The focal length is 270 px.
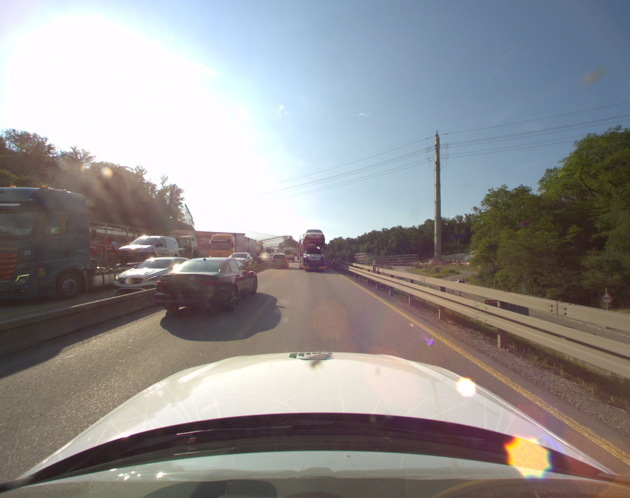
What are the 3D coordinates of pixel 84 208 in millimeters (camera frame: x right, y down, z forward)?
(-8658, -1508, 9735)

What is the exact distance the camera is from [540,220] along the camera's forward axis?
181 feet

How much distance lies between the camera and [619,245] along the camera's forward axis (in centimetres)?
3228

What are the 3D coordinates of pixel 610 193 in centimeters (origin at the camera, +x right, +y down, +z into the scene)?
(4886, -897, 4564)

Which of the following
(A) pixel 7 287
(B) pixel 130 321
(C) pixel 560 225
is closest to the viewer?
(B) pixel 130 321

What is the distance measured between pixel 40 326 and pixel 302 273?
1678cm

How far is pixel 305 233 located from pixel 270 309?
1882 cm

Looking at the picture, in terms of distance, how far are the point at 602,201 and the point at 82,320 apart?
7190cm

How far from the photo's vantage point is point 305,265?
23411 millimetres

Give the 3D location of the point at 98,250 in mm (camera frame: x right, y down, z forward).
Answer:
(-9496, 56, 11343)

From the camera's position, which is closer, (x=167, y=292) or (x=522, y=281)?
(x=167, y=292)

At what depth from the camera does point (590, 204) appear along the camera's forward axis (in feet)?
182

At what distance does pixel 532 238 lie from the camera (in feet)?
142

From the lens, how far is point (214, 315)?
5605mm

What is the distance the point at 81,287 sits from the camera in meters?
9.46

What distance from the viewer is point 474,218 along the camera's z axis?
76543 millimetres

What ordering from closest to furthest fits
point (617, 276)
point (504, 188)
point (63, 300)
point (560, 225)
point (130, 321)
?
point (130, 321) → point (63, 300) → point (617, 276) → point (560, 225) → point (504, 188)

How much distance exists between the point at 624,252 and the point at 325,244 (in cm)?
3591

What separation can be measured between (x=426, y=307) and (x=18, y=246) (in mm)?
12646

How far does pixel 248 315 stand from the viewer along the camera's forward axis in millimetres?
6508

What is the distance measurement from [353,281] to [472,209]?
73.9 metres

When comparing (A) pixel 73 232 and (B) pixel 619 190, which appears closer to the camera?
(A) pixel 73 232

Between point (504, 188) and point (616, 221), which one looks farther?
point (504, 188)
